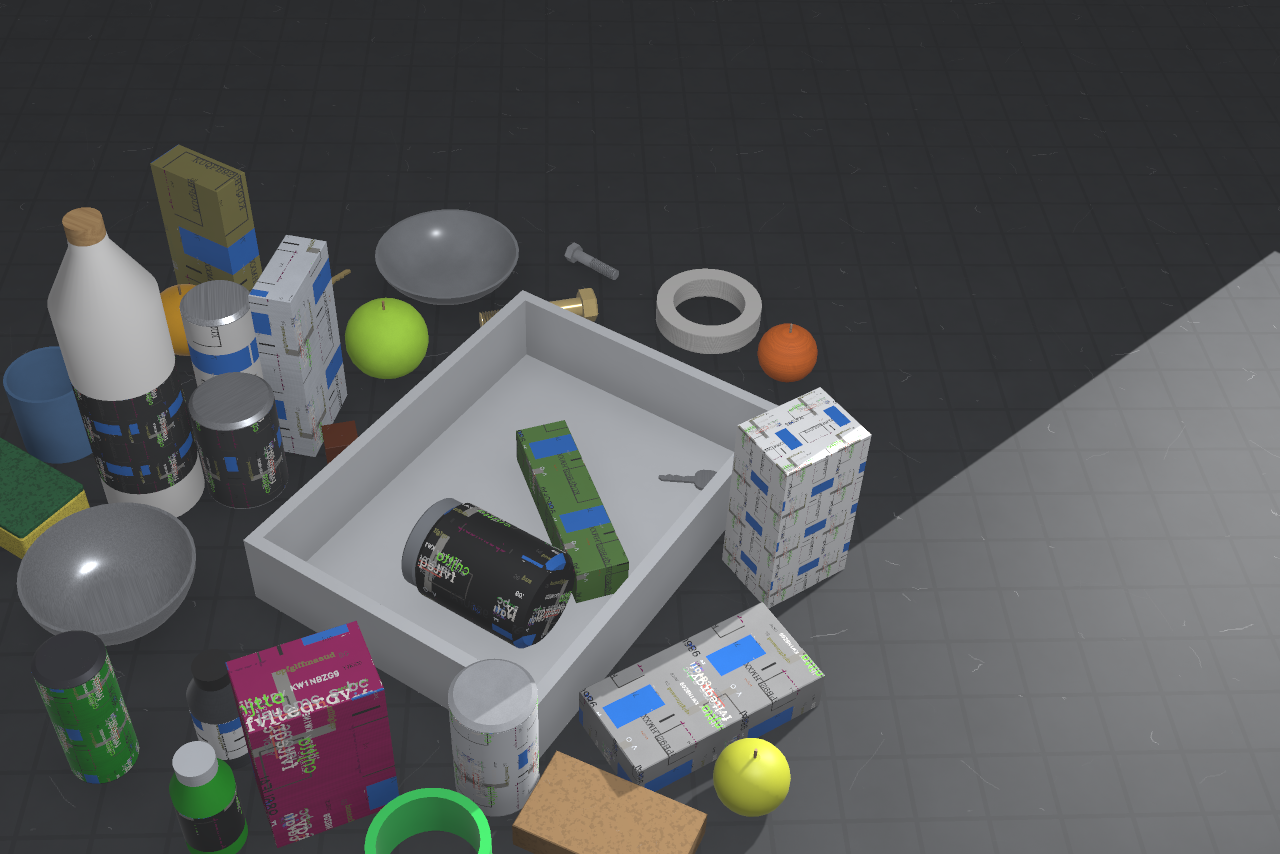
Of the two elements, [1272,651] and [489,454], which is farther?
[489,454]

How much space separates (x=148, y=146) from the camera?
1.801 m

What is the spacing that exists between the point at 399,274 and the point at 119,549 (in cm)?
44.5

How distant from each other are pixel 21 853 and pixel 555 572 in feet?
1.503

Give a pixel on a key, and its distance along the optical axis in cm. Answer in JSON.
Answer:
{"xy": [696, 479], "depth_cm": 143.9}

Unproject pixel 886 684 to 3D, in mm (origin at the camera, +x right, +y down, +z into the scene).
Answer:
(208, 218, 1287)

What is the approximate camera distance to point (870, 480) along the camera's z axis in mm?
1456

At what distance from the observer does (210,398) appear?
4.414 ft

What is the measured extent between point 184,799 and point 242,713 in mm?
91

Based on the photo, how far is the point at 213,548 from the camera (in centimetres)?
136.6

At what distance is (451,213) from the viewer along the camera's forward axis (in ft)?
5.487

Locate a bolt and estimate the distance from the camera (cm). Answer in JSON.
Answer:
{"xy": [589, 261], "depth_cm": 165.6}

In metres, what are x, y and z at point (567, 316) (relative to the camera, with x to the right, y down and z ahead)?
(-0.071, -0.108, 1.495)

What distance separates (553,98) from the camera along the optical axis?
1905 millimetres

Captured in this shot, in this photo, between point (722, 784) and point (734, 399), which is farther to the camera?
point (734, 399)

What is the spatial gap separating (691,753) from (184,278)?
29.86 inches

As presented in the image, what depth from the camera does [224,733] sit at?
46.06 inches

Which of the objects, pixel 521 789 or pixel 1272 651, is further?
pixel 1272 651

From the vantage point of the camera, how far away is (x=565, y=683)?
120.3 centimetres
